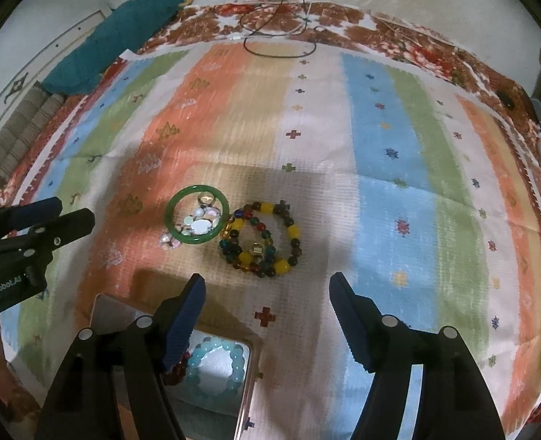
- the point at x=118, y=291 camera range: 19.6 cm
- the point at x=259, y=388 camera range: 16.2 cm
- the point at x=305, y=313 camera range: 19.1 cm
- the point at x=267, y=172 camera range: 25.9 cm
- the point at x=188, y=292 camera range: 9.4 cm
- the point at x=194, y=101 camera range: 32.5 cm
